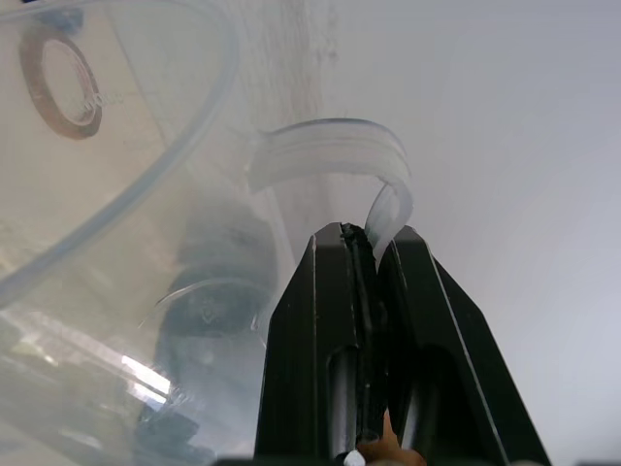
How far is the point at (358, 165) to the point at (352, 334)?
A: 1.7 cm B: 3.2 cm
B
Check whether the point at (177, 245) lies at a greater depth than the point at (363, 165).
A: Yes B: No
A
Order the point at (352, 334) and the point at (125, 99) by distance to the camera: which is closest?
A: the point at (125, 99) B: the point at (352, 334)
B
